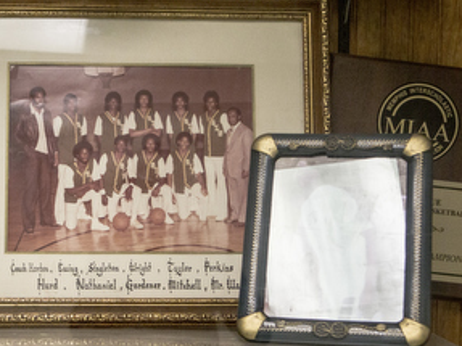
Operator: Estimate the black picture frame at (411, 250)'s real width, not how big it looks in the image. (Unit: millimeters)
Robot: roughly 204 mm
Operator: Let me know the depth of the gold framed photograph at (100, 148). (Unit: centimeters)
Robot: Around 121.2 cm.
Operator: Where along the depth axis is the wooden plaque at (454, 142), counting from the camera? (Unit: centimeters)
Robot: Estimated at 124.2 cm.
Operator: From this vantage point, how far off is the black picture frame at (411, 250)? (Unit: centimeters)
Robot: Its depth is about 112.9 cm.
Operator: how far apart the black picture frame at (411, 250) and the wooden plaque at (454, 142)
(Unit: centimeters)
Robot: 19.0 cm or so.
